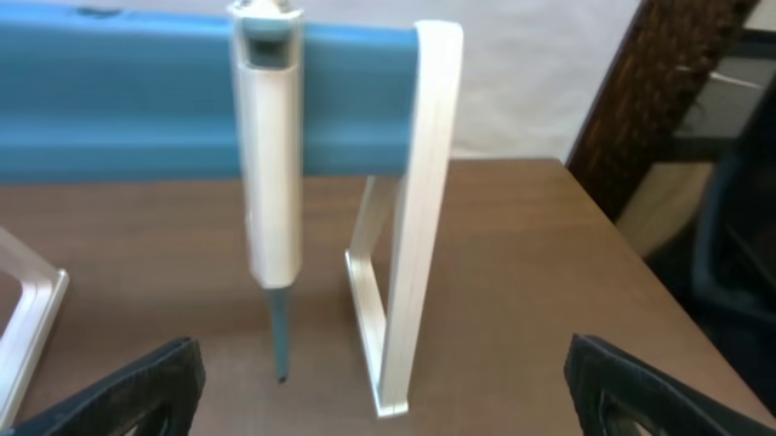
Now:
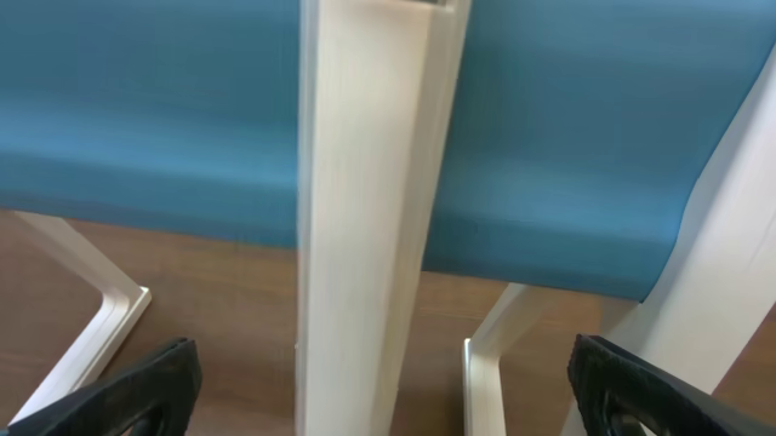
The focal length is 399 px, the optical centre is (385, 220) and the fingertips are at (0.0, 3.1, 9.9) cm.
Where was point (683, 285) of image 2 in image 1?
[412, 163]
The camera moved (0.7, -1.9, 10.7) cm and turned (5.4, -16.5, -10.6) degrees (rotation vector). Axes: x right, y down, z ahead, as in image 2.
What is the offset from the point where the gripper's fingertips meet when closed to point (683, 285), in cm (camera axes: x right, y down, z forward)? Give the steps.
In image 1: (412, 163)
Lens distortion: small
Without the rotation = (412, 163) rotated by (-5.4, 16.5, 10.6) degrees = (539, 216)
Shift in x = 539 − 683 = -144 px
Pixels from centre = 539 − 385 = 154 px
Depth = (focal length × move right − pixels from centre × move ahead) / shift = (399 × 0.7 − 154 × 10.7) / (-144) = (279.3 − 1647.8) / (-144) = -1368.5 / (-144) = 9.5 cm
Right of the camera = (x − centre x) × depth / focal length = (683 − 385) × 9.5 / 399 = 7.1 cm
Down from the camera = (y − centre y) × depth / focal length = (285 − 220) × 9.5 / 399 = 1.5 cm
Offset = (right, down, depth) − fingertips = (7.1, 1.5, 9.5) − (0.0, 3.1, 9.9) = (7.1, -1.6, -0.4) cm
Is that point where the fingertips would close? no
